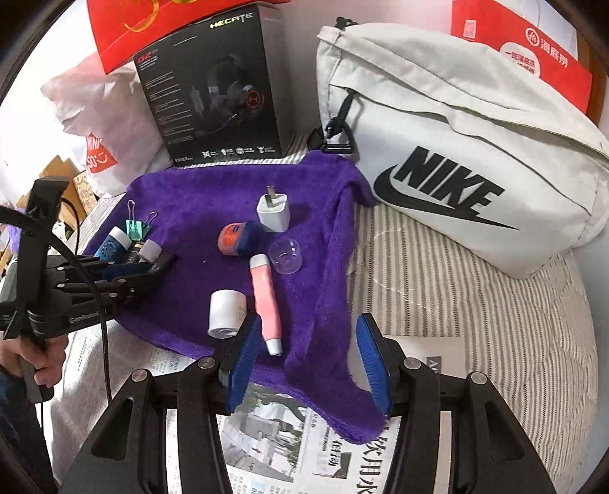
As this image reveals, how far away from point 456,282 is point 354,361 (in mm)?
121

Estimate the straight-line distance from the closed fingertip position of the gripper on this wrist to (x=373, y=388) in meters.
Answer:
0.058

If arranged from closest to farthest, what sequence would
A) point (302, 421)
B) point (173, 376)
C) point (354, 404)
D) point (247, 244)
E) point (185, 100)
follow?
point (173, 376), point (354, 404), point (302, 421), point (247, 244), point (185, 100)

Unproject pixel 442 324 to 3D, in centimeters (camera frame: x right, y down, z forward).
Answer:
(11.0, 5.5, 16.7)

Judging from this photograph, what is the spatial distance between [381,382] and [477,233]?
0.176m

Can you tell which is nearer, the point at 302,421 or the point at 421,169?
the point at 302,421

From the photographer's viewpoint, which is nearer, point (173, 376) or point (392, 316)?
point (173, 376)

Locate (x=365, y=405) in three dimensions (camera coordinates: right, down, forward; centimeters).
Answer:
(3.3, 8.6, 11.4)

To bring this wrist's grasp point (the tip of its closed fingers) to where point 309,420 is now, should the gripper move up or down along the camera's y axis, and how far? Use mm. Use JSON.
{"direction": "down", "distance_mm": 77}

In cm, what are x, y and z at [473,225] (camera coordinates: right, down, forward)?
(14.6, -2.9, 17.0)

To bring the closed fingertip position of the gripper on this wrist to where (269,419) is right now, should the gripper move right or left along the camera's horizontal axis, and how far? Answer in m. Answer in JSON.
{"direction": "left", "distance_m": 0.030}

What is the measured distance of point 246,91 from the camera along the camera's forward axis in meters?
0.237

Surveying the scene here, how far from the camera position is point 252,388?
5.99 inches

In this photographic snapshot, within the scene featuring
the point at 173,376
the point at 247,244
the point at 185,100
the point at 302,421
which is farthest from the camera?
the point at 185,100

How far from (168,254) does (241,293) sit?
0.115 m

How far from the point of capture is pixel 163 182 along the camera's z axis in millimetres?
283

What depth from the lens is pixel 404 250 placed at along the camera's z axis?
21.2 cm

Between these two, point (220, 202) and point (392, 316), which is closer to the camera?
point (392, 316)

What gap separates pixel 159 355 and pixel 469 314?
280mm

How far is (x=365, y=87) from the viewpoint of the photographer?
0.164 meters

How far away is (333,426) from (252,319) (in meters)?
0.097

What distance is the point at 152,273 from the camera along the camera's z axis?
0.632 ft

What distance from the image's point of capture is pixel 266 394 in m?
0.149

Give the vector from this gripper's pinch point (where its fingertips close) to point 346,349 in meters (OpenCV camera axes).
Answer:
(0.022, 0.022, 0.011)

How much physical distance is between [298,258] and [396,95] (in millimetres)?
175

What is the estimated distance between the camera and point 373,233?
0.228 meters

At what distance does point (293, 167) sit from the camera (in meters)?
0.242
